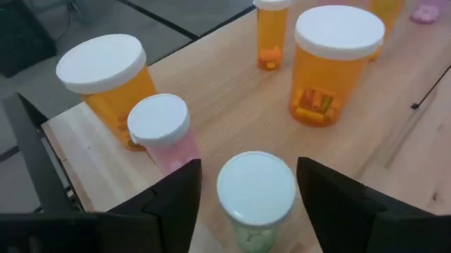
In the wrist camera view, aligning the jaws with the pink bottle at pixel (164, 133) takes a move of 3.6 cm to the left and 2.2 cm up.
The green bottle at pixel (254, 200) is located 3.8 cm from the end effector's fingertips.
